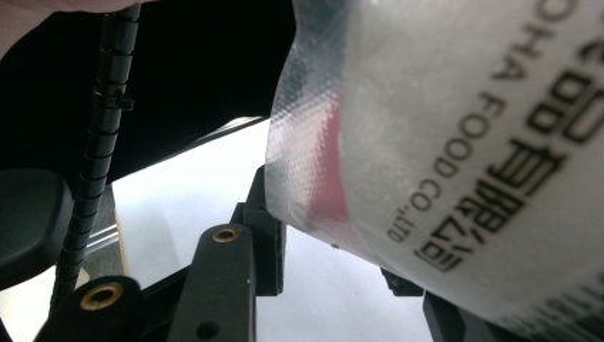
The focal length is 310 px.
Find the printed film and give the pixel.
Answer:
(456, 143)

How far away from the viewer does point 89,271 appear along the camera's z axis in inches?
40.61

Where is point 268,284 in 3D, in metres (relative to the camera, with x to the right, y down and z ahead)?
(-0.009, 0.032, 0.087)

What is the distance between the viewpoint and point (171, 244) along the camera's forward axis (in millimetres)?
250

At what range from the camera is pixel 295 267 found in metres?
0.225

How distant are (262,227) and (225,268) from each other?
21 mm

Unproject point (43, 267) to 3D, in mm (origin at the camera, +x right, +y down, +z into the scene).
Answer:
(-138, 52, 164)

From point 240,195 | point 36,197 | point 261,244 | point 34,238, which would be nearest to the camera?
point 261,244

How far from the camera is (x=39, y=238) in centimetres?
16.3

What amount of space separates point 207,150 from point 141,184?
0.071m

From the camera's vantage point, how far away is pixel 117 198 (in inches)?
11.49

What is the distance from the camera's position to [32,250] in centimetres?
15.9

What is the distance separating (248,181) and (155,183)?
0.093 m

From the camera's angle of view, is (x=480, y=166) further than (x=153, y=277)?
No

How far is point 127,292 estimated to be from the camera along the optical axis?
62 millimetres

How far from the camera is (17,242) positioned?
159 mm

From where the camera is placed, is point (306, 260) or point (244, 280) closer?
point (244, 280)

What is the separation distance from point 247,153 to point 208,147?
0.149 feet
